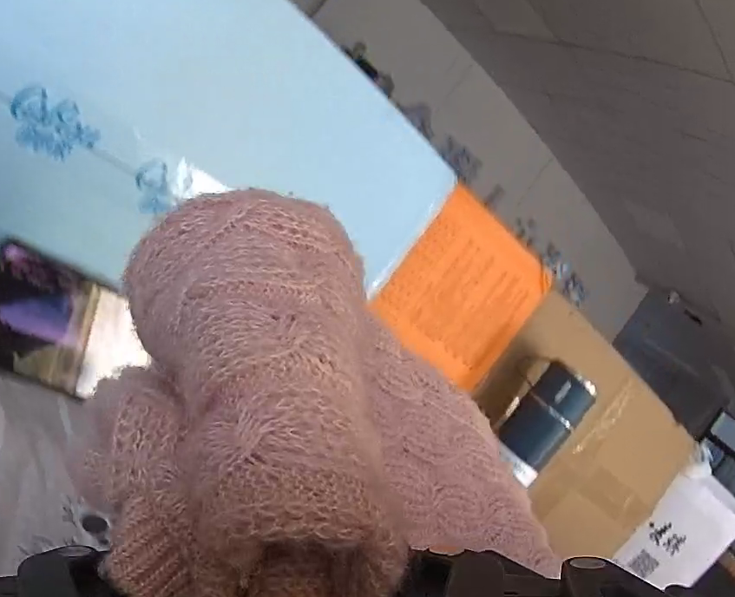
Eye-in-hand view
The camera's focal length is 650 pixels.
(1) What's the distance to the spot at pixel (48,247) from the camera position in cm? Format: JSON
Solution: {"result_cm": 34}
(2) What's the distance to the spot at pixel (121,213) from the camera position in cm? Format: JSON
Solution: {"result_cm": 36}
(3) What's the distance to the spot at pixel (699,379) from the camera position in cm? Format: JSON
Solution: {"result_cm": 604}
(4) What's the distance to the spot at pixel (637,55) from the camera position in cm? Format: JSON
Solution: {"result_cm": 305}
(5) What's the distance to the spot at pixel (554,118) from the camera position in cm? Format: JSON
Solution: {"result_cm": 464}
